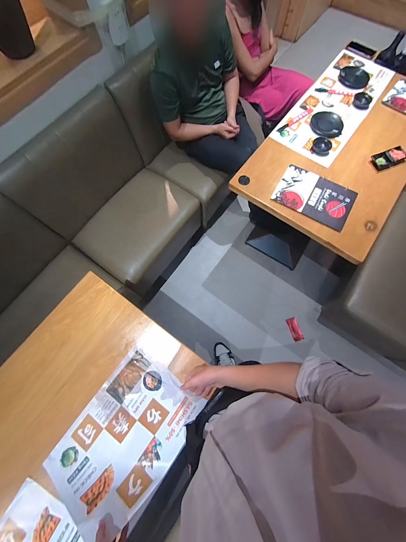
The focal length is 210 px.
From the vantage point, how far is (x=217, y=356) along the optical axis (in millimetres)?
1262

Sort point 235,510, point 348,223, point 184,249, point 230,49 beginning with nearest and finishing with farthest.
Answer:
point 235,510 < point 348,223 < point 230,49 < point 184,249

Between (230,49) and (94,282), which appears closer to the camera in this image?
(94,282)

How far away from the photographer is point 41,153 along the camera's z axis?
82.9cm

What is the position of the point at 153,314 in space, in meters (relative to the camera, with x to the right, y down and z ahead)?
(-0.309, 0.266, 1.327)

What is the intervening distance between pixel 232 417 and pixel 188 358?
0.976 feet

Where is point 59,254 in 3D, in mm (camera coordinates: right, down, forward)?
(-744, -86, 1108)

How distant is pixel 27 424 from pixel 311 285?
1516mm

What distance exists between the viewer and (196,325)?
138.3cm

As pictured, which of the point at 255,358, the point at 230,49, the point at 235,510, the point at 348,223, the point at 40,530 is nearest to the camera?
the point at 235,510

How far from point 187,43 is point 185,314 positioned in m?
1.290

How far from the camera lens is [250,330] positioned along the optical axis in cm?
136.6

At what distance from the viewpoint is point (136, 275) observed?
1.102 meters

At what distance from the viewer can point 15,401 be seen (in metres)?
0.654

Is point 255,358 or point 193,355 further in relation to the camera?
point 255,358

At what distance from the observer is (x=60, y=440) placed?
0.619 meters

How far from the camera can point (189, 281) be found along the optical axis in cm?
145.0

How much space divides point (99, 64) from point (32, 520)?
4.926 feet

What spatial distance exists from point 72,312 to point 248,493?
0.690 metres

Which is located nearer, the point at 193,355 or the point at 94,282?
the point at 193,355

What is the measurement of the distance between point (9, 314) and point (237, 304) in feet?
4.033

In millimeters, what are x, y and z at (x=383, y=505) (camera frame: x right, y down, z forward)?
(146, 189, 173)

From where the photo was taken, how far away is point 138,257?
110.4cm
